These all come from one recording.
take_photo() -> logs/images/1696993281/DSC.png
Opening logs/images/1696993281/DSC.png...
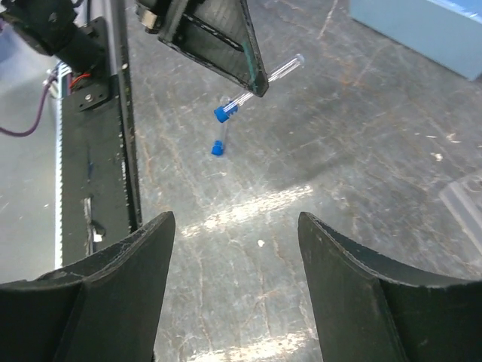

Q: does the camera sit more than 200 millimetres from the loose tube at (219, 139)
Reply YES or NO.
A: YES
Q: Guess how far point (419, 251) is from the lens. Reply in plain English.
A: Roughly 275 millimetres.
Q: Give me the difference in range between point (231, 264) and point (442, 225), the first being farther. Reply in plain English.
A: My estimate is 56 millimetres.
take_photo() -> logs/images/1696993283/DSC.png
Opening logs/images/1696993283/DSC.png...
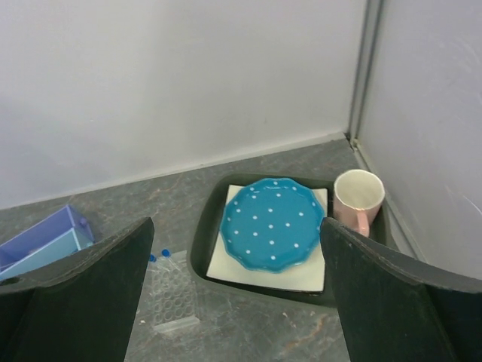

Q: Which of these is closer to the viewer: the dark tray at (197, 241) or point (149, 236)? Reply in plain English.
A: I'd say point (149, 236).
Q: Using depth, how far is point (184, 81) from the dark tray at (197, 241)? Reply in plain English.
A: Estimated: 319 millimetres.
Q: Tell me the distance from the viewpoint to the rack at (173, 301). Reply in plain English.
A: 532 millimetres or so.
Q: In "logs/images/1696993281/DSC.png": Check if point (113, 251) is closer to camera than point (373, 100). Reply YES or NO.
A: YES
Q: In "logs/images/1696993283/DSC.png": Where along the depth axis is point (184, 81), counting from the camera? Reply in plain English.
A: About 590 millimetres from the camera.
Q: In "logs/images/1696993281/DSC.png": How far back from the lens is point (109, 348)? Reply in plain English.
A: Roughly 76 millimetres from the viewpoint.
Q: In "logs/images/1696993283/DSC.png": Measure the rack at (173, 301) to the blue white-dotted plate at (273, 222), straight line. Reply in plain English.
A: 233 millimetres
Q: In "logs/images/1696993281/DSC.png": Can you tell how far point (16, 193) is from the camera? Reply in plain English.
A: Maybe 485 millimetres.
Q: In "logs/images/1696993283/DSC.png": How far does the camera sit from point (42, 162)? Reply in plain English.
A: Point (42, 162) sits about 702 millimetres away.
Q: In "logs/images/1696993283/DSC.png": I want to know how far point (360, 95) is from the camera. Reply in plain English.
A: It's 645 millimetres away.
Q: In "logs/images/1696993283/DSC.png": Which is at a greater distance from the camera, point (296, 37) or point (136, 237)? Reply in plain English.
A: Point (296, 37).
